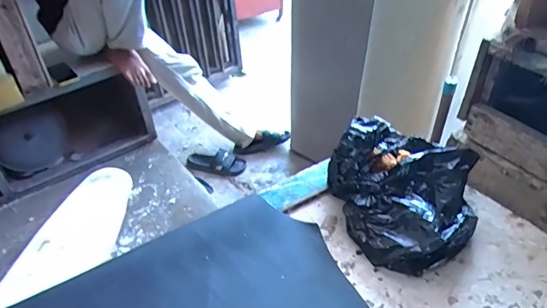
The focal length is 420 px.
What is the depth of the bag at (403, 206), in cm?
52.1
